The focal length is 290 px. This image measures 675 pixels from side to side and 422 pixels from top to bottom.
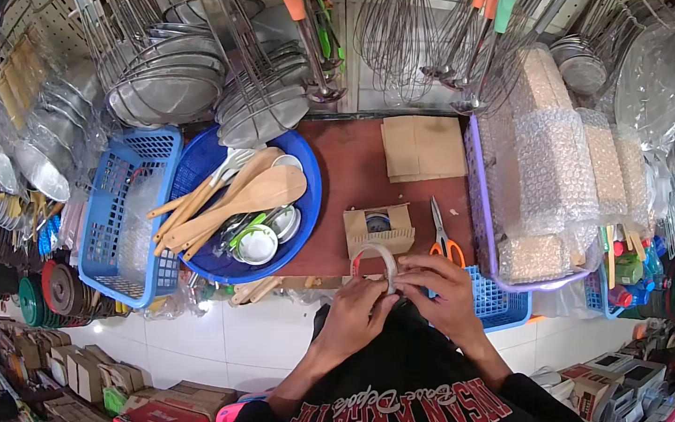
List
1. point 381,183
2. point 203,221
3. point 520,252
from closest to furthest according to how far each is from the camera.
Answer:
point 520,252
point 203,221
point 381,183

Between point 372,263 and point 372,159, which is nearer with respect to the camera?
point 372,263

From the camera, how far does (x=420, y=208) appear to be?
658mm

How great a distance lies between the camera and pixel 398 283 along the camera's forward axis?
0.342m

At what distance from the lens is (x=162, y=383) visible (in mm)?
1263

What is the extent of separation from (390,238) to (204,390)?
1412mm

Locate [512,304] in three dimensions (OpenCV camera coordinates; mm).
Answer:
(667, 378, 927)

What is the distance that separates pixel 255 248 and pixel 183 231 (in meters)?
0.157

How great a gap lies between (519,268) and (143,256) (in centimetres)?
85.5

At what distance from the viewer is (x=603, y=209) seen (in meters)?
0.296

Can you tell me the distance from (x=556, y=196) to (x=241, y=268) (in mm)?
604

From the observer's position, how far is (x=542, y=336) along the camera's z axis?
1202mm

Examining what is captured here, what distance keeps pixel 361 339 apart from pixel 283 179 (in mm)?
366

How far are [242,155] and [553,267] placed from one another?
67.5cm

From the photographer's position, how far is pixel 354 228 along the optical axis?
0.569 meters

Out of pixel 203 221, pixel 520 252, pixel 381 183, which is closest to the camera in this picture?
pixel 520 252

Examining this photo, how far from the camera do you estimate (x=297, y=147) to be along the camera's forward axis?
1.904 ft

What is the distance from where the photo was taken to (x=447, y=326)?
1.067 feet

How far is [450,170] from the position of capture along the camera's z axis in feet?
2.166

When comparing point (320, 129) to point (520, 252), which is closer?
point (520, 252)

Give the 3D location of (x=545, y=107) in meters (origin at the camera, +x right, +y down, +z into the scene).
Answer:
(0.314, -0.152, 0.331)

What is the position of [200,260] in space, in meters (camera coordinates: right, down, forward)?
(-0.304, 0.113, 0.586)
